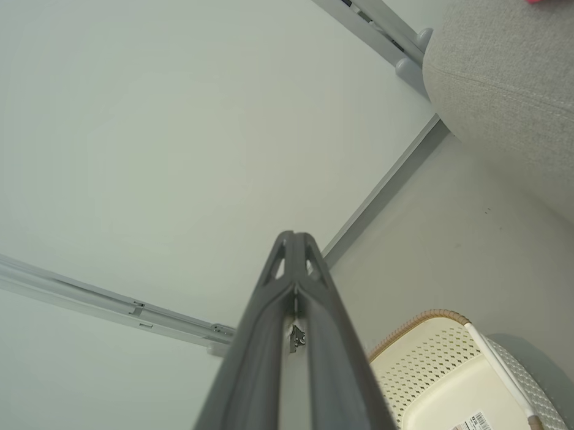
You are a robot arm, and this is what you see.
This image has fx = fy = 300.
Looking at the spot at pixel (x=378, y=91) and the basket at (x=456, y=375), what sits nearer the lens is the basket at (x=456, y=375).
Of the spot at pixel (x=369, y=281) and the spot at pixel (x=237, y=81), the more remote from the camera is the spot at pixel (x=369, y=281).
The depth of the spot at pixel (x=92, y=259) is eighty-six centimetres.
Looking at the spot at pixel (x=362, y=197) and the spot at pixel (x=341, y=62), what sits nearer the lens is the spot at pixel (x=341, y=62).
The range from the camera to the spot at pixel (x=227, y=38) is sixty centimetres.
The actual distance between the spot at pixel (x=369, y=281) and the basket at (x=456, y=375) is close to thirty-three centimetres.
